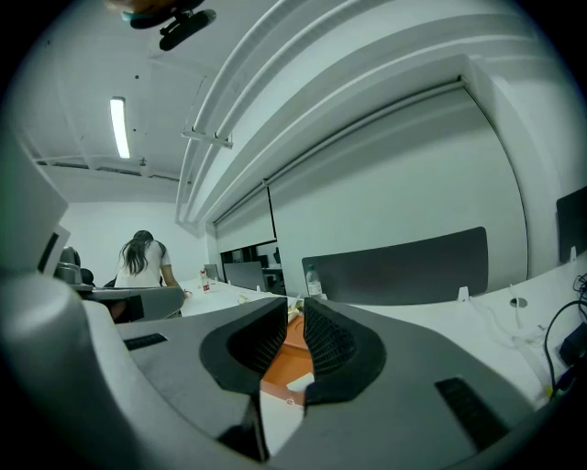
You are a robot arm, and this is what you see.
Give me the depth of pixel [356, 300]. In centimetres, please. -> 58.1cm.
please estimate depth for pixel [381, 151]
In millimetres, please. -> 683mm.
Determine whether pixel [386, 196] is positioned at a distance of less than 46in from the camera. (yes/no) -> Yes.
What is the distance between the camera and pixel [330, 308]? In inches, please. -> 3.3in.
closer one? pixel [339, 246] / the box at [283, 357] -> The box at [283, 357].
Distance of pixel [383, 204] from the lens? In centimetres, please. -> 70.7cm.
